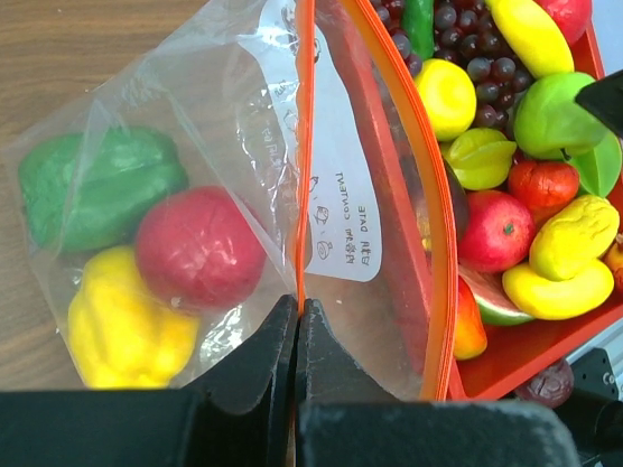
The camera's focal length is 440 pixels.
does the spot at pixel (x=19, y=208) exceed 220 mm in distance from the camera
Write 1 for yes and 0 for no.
1
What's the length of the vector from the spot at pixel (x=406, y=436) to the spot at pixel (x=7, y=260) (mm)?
332
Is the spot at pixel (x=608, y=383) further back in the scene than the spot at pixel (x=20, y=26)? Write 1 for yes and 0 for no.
1
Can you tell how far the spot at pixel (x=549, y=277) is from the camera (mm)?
365
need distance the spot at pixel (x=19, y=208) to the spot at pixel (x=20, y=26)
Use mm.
126
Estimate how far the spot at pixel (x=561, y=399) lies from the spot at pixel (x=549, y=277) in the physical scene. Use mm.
146
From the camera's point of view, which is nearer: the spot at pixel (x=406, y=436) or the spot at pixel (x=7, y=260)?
spot at pixel (x=406, y=436)
